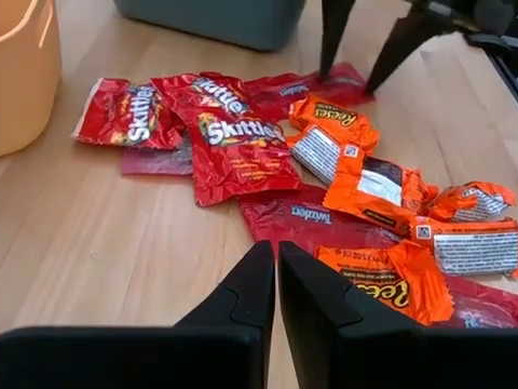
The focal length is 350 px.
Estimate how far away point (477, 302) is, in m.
0.20
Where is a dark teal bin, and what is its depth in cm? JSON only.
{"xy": [251, 23], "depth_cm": 32.1}
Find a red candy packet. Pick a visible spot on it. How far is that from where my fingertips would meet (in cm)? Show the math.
Where the fingertips would meet: pixel (279, 259), depth ~ 11.0 cm
Red candy packet: pixel (127, 119), depth ~ 23.7 cm
Forward = object depth - fingertip depth = 23.7 - 11.0 = 12.7 cm
Right of the fingertips ~ -9.1 cm
Down from the fingertips ~ -7.3 cm
Straight-line distance = sqrt(forward**2 + right**2 + down**2) = sqrt(12.7**2 + (-9.1)**2 + (-7.3)**2) = 17.2 cm
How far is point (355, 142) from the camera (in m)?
0.26
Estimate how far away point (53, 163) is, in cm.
22.1
